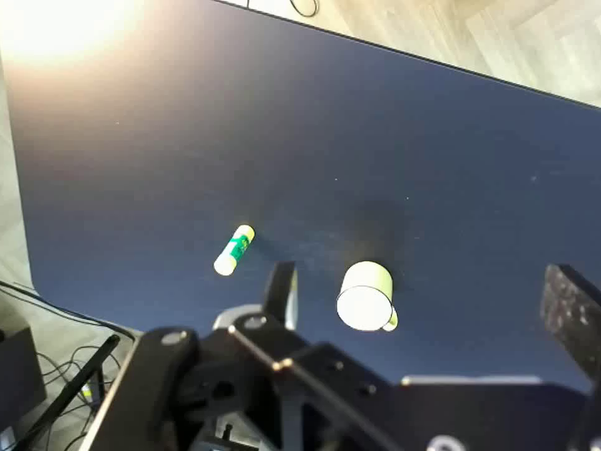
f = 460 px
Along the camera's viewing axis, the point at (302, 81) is 692 mm out.
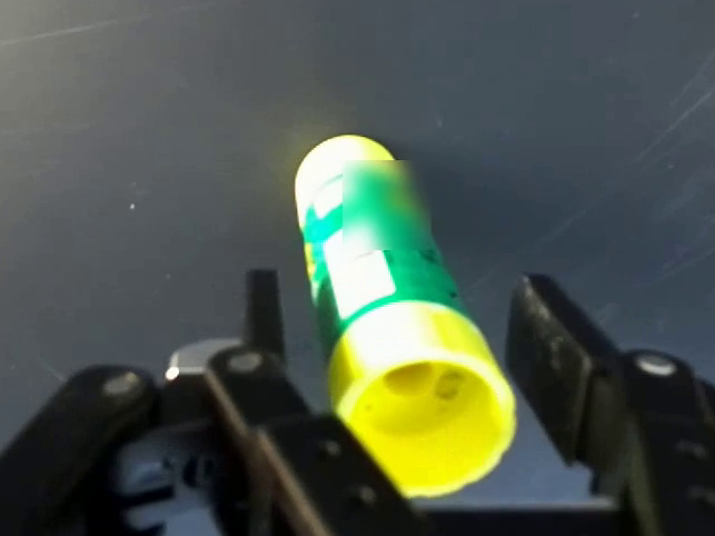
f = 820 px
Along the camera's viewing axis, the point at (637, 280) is 268 mm out.
